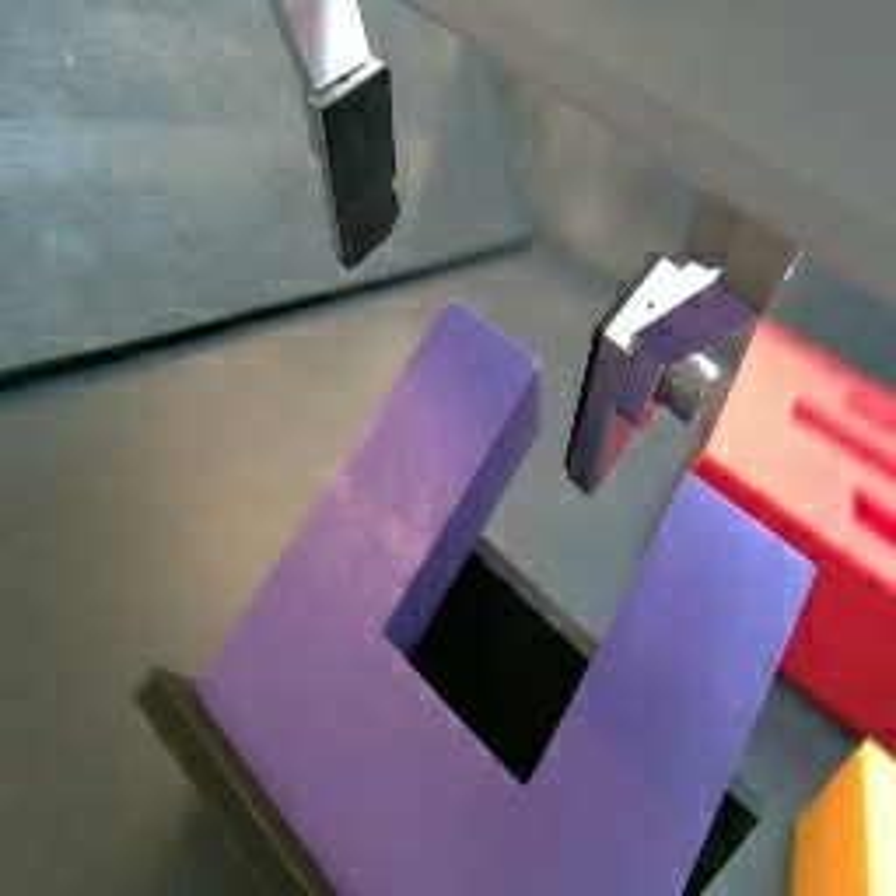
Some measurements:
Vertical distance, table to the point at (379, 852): 3.8cm.
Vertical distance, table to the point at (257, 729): 3.5cm.
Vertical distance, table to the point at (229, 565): 0.0cm.
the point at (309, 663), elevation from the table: 4.5cm.
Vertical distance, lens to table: 14.7cm.
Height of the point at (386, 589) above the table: 5.8cm.
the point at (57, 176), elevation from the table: 4.9cm.
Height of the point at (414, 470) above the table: 7.1cm.
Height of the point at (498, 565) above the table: 4.9cm.
